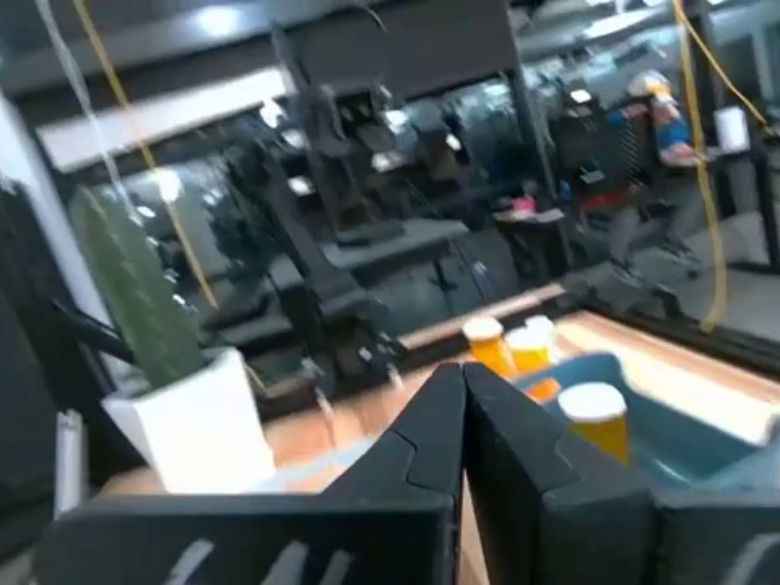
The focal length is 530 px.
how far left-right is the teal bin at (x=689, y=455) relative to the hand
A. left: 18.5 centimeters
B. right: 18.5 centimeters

B

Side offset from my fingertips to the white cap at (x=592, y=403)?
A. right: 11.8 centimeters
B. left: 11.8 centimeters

A

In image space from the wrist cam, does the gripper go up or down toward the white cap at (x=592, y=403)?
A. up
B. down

B

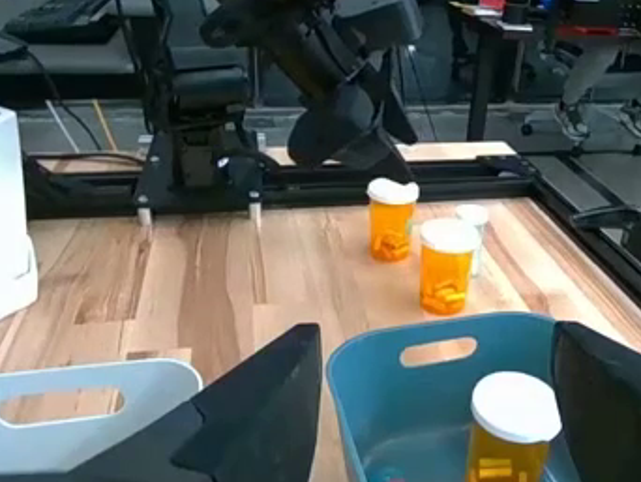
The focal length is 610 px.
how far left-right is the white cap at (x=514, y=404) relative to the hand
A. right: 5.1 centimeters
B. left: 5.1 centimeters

A

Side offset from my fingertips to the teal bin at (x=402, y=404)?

left: 0.4 centimeters

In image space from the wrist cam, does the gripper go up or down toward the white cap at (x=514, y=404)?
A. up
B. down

B

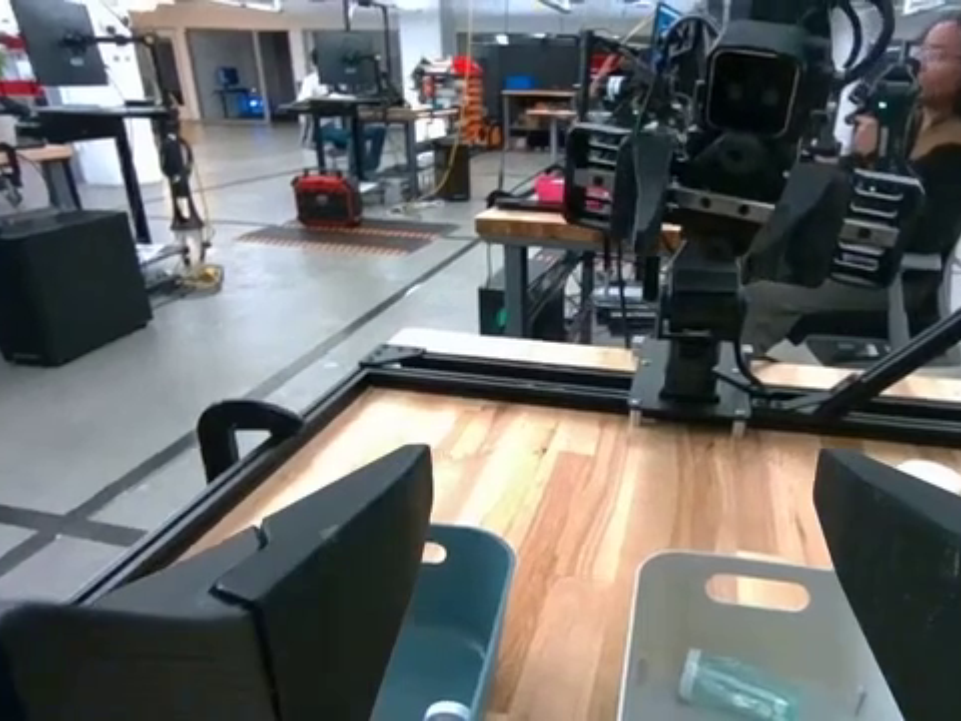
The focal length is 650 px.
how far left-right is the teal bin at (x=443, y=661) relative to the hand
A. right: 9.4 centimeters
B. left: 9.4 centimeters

B

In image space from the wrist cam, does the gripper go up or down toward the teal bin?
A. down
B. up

A

